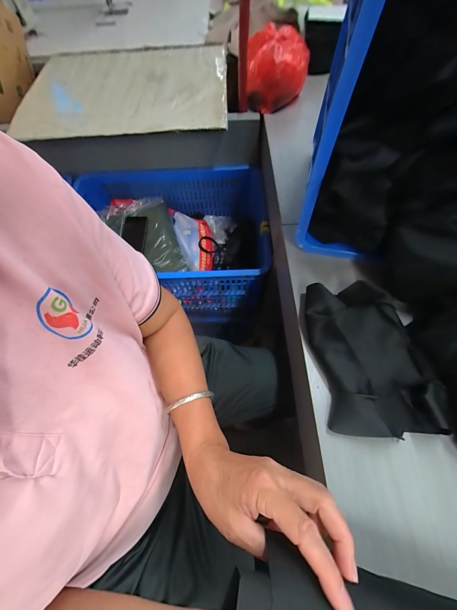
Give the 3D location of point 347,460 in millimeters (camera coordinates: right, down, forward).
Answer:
(163, 212, 347)

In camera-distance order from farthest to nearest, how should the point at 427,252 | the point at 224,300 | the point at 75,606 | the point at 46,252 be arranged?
the point at 224,300 → the point at 427,252 → the point at 75,606 → the point at 46,252

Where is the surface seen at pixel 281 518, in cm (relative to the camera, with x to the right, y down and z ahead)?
(4.0, 16.2, 19.3)

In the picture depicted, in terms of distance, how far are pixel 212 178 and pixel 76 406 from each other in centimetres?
79.3

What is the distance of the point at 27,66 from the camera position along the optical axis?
0.819 meters

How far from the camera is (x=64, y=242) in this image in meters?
0.194

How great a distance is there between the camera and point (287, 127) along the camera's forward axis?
2.130 ft

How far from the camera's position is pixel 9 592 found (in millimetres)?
179

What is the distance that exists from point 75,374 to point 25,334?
58 mm

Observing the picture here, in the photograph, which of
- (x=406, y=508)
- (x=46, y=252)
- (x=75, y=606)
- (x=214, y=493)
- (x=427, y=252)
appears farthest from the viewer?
(x=427, y=252)

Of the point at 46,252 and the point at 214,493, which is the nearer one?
the point at 46,252

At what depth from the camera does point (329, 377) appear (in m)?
0.381

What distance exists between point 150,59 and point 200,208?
465 mm

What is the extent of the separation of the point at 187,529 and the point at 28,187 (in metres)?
0.487

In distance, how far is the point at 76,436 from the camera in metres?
0.227

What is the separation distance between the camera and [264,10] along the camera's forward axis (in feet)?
2.301

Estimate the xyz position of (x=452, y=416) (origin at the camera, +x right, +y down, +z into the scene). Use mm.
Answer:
(304, 151, 345)

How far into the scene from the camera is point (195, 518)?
16.22 inches

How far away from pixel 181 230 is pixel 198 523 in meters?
0.788

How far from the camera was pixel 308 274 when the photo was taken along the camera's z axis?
47.1cm

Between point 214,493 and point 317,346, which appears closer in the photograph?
point 214,493

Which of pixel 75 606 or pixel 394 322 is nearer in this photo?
pixel 75 606

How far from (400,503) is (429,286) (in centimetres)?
30.1
